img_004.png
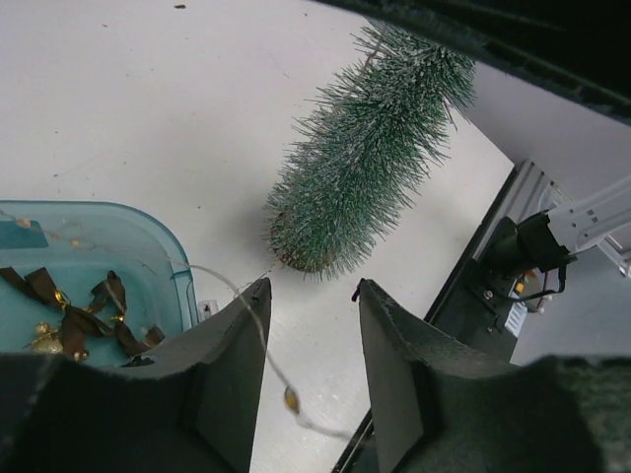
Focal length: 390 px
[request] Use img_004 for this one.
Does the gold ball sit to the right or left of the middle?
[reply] Left.
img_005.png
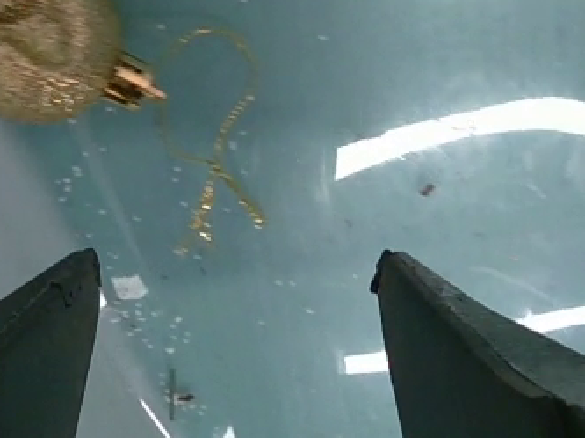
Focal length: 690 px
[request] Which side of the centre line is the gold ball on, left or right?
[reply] Left.
